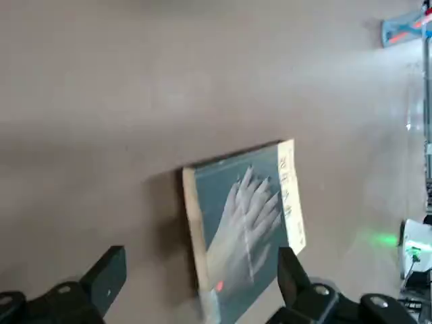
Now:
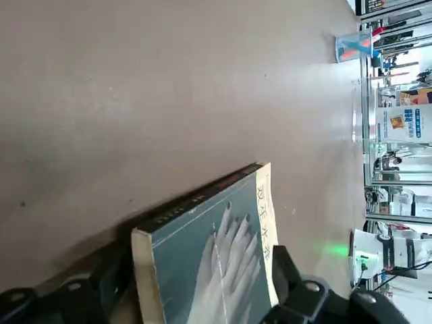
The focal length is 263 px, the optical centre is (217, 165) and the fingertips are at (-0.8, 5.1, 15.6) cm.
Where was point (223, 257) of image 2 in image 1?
[245, 200]
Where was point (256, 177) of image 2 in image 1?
[278, 150]
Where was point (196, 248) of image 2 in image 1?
[224, 188]
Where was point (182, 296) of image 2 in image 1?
[213, 215]
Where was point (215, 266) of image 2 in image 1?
[238, 205]
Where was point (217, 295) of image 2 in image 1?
[239, 226]
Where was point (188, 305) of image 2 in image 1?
[217, 223]
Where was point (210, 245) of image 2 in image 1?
[235, 189]
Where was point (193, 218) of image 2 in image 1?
[222, 167]
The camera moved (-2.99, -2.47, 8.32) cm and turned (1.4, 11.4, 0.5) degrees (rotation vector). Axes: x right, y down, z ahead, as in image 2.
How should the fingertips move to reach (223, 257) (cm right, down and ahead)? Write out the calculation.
In image 1: (245, 200)
Lens distortion: small
Corrected for the turn = (245, 200) rotated by (-1.4, -11.4, -0.5) degrees = (193, 207)
Shift in y = 207 − 257 = -50 px
Pixels from centre = 207 − 165 = 42 px
Depth = (focal length × move down − pixels from centre × move ahead) / shift = (263 × (-2.47) − 42 × 8.32) / (-50) = (-649.61 − 349.44) / (-50) = -999.05 / (-50) = 20.0 cm
Right of the camera = (x − centre x) × depth / focal length = (223 − 217) × 20.0 / 263 = 0.5 cm
Down from the camera = (y − centre y) × depth / focal length = (257 − 165) × 20.0 / 263 = 7.0 cm
Offset = (right, down, depth) − fingertips = (0.5, 7.0, 20.0) − (-0.8, 5.1, 15.6) = (1.3, 1.9, 4.4) cm
If I closed now, would that point be between the fingertips? no
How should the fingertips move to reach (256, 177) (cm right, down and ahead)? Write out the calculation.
In image 1: (278, 150)
Lens distortion: small
Corrected for the turn = (278, 150) rotated by (-1.4, -11.4, -0.5) degrees = (224, 156)
Shift in x = 224 − 256 = -32 px
Pixels from centre = 224 − 217 = 7 px
Depth = (focal length × move right − pixels from centre × move ahead) / shift = (263 × (-2.99) − 7 × 8.32) / (-32) = (-786.37 − 58.24) / (-32) = -844.61 / (-32) = 26.4 cm
Right of the camera = (x − centre x) × depth / focal length = (256 − 217) × 26.4 / 263 = 3.9 cm
Down from the camera = (y − centre y) × depth / focal length = (177 − 165) × 26.4 / 263 = 1.2 cm
Offset = (right, down, depth) − fingertips = (3.9, 1.2, 26.4) − (-0.8, 5.1, 15.6) = (4.7, -3.9, 10.8) cm
If I closed now, would that point be between the fingertips? no
